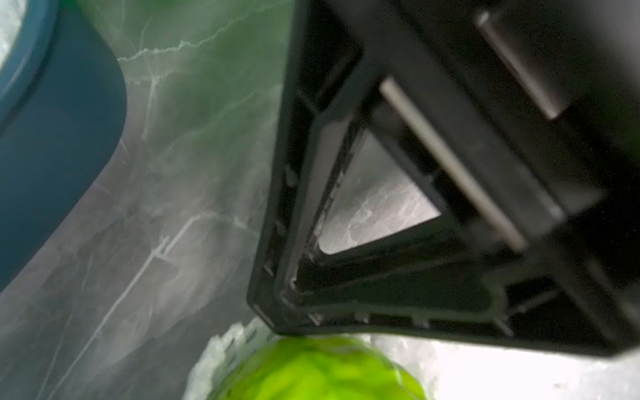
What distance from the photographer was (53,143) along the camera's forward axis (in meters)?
0.125

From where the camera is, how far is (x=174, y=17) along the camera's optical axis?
7.22 inches

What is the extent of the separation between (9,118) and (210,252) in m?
0.077

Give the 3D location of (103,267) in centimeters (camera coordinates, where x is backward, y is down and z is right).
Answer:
(-15.1, 2.8, -9.5)

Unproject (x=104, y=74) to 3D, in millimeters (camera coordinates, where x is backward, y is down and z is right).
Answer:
(-143, -45, -84)

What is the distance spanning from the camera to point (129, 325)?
0.144 meters

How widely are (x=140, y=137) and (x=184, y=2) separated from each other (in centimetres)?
6.9

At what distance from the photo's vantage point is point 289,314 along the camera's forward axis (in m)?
0.088

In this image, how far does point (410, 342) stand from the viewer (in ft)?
0.457

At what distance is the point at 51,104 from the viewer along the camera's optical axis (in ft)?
0.386

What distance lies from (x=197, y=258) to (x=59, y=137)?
0.064 metres

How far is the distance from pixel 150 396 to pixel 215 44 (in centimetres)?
15.2

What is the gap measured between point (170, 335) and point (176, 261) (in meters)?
0.029

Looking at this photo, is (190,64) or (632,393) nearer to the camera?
(632,393)

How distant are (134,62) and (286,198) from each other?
14.6 cm

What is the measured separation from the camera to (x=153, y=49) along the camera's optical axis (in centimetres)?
17.9

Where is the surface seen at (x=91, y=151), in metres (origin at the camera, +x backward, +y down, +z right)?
(-0.145, -0.018, -0.092)

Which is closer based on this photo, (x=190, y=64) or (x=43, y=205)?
(x=43, y=205)

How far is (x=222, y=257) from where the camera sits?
15.1cm

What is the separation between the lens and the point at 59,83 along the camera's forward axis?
118 mm

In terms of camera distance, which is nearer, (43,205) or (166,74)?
(43,205)
